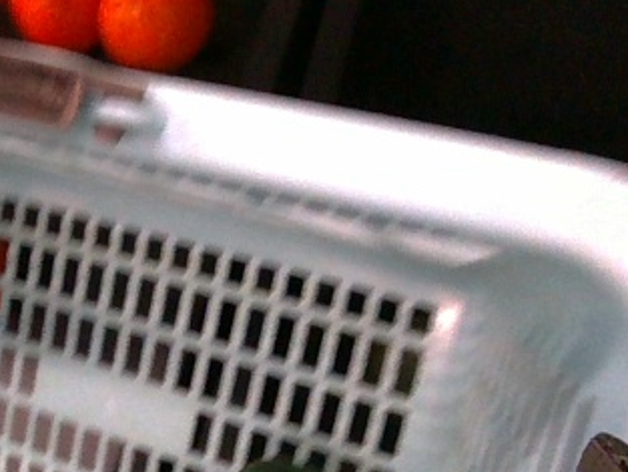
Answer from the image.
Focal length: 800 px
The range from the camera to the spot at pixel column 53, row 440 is 39 cm.
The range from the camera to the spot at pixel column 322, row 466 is 37 cm.
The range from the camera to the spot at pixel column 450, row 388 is 36 cm.
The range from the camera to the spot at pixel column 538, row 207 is 16 cm.
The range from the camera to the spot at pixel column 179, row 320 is 38 cm.
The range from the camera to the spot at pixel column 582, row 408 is 19 cm.
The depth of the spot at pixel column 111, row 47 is 60 cm.
